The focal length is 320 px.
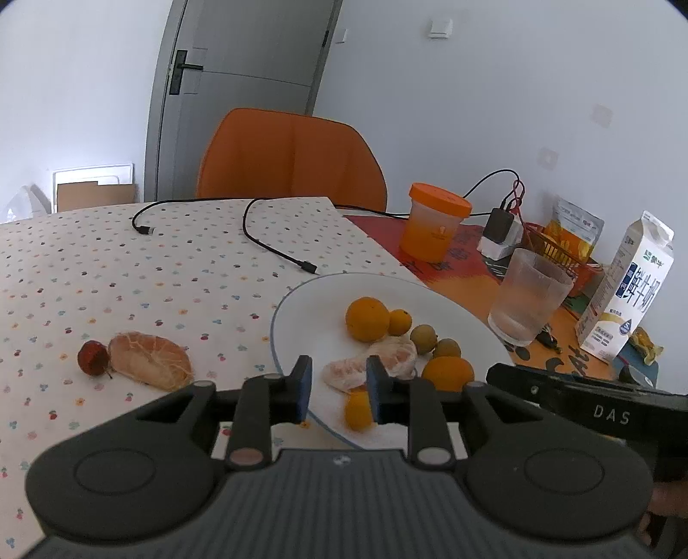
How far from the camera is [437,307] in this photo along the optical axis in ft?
1.056

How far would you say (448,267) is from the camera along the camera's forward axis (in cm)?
51.5

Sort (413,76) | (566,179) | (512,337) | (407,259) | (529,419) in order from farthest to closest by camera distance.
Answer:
(413,76) > (566,179) > (407,259) > (512,337) > (529,419)

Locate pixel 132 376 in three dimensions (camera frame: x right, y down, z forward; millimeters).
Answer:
(-152, 65, 189)

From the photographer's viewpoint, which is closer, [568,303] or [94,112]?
[568,303]

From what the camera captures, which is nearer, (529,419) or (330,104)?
(529,419)

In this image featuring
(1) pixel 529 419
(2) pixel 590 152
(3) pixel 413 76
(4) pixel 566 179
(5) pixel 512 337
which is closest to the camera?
(1) pixel 529 419

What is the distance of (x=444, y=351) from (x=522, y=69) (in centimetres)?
91.0

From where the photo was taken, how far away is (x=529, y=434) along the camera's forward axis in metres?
0.060

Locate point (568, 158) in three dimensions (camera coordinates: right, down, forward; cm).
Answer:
(58.6, -33.4, 62.7)

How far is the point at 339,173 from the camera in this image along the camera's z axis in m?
0.803

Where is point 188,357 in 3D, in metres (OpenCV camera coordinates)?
(-0.119, 0.055, 0.225)

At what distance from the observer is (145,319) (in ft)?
0.801

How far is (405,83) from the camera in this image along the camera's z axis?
1.060m

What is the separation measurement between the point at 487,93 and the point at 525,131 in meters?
0.189

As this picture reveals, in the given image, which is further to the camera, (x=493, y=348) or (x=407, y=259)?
(x=407, y=259)

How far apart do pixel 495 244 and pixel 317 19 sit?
1636 mm

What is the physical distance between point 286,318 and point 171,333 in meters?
0.102

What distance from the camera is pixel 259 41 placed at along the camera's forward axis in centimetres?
126.3

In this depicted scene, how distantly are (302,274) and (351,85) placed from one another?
137.4cm

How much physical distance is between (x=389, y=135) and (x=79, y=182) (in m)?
1.524

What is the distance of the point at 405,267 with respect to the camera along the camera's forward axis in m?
0.440

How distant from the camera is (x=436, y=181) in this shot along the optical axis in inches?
40.80
